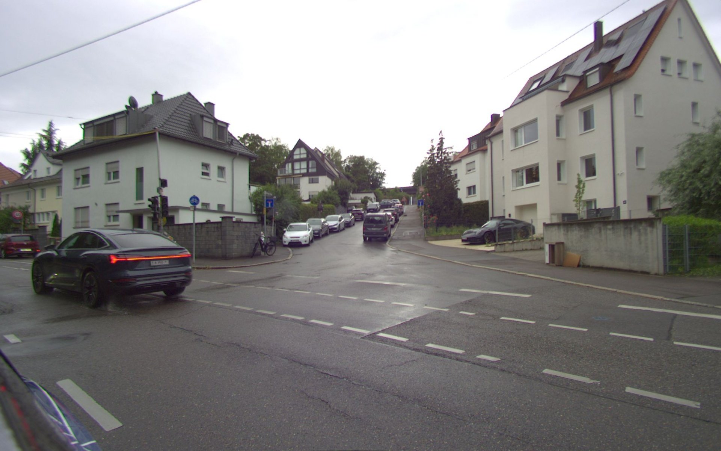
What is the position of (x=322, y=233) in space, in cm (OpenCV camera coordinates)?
(-269, 72, 3096)

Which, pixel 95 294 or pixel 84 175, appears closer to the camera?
pixel 95 294

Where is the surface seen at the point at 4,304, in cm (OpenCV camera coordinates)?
(-746, 167, 798)

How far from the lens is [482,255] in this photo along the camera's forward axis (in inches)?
672

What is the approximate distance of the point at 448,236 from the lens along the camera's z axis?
26.9 meters

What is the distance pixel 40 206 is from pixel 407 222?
43.3 metres

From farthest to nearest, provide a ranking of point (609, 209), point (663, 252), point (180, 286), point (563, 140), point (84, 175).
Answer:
point (84, 175)
point (563, 140)
point (609, 209)
point (663, 252)
point (180, 286)

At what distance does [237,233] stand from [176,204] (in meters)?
10.1

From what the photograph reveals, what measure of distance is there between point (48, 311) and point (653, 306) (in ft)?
36.9

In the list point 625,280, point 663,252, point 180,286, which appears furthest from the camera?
point 663,252

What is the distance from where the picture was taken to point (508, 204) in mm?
28665

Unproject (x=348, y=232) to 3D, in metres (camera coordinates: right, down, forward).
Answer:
(-0.63, 0.79, 36.50)

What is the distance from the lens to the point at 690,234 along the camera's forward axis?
10.3m

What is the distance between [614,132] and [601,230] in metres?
13.6

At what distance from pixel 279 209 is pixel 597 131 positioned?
838 inches

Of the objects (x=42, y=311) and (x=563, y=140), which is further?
(x=563, y=140)

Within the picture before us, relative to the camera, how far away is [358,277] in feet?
37.1

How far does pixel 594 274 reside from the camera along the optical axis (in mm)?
10400

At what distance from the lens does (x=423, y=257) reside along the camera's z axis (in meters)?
17.5

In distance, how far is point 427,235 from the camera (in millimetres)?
27478

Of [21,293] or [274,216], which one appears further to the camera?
[274,216]

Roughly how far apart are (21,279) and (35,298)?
5.27 m

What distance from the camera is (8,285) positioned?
1122 centimetres
